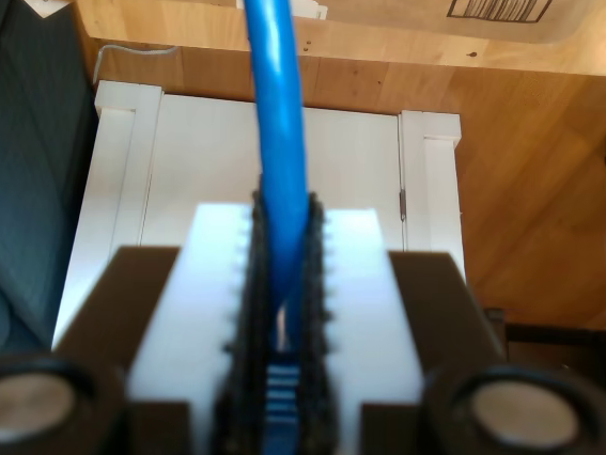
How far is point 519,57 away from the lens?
730 millimetres

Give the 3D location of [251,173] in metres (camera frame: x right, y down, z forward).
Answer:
(-0.158, -0.166, 2.003)

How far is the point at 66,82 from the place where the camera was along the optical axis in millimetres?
1622

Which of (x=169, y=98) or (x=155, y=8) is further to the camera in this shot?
(x=169, y=98)

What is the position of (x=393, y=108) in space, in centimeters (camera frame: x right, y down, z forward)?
(28.9, -38.0, 207.4)

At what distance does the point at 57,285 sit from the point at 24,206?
0.406m

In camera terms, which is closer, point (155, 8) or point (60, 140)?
point (155, 8)

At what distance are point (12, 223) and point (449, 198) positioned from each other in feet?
4.253

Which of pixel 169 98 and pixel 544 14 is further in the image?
pixel 169 98

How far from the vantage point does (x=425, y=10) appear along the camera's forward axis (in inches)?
21.16

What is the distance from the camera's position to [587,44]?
0.717 metres

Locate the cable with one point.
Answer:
(274,129)

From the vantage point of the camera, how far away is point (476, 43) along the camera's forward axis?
70.4 cm

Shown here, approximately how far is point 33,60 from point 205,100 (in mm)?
748

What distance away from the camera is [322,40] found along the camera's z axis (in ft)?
2.325

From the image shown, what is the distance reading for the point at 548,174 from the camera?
2.403m

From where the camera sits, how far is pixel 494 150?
7.436 ft

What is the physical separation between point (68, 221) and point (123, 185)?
207 millimetres
